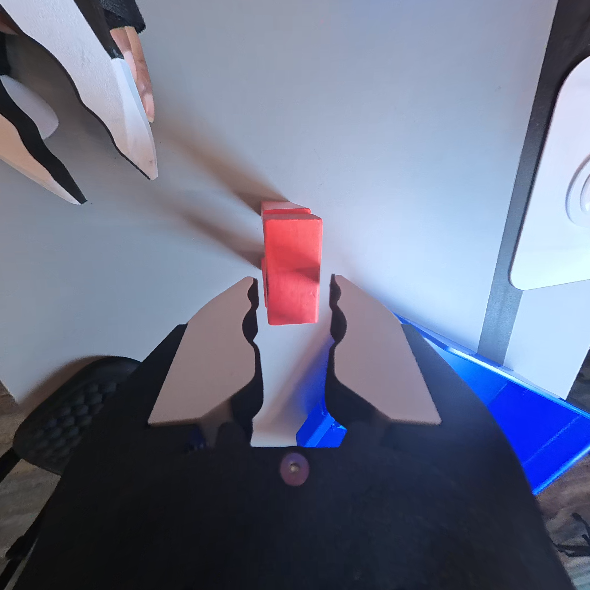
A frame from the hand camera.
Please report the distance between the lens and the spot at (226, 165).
21.4cm.

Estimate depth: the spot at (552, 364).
37.9cm.

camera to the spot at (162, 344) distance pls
8.5cm.

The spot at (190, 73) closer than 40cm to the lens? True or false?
True.

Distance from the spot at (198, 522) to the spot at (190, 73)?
26.0cm.

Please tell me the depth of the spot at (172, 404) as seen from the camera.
6.6cm.

